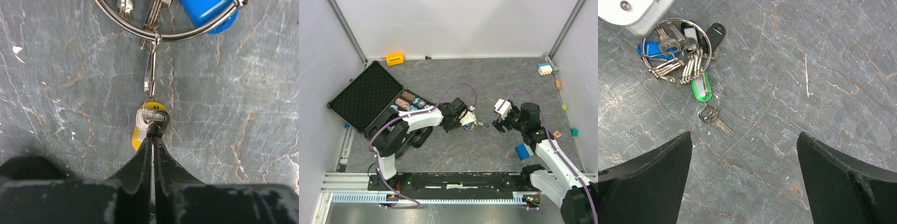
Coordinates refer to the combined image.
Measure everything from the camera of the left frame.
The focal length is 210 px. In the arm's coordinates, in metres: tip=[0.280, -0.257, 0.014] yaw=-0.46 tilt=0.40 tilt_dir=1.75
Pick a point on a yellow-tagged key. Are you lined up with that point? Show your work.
Yellow-tagged key: pixel (153, 120)
Where the gripper would land: (154, 137)
Offset right in the picture ≈ 0.003 m
Offset up in the picture ≈ 0.025 m
Picture right, in the arm's axes = (cos(yaw), sin(yaw)) = (cos(-0.46), sin(-0.46)) = (0.896, -0.444)
Picture up, in the arm's axes = (-sin(yaw), cos(yaw)) = (0.444, 0.896)
Move = offset right * picture right + offset up * picture up = 0.003 * (0.896, -0.444) + 0.025 * (0.444, 0.896) = (0.014, 0.021) m
New position = tip + move = (0.280, -0.257) + (0.014, 0.021) = (0.294, -0.236) m
Distance to move = sqrt(0.014^2 + 0.021^2) = 0.025 m
Lined up (within 0.02 m)? 0.025 >= 0.02, so no
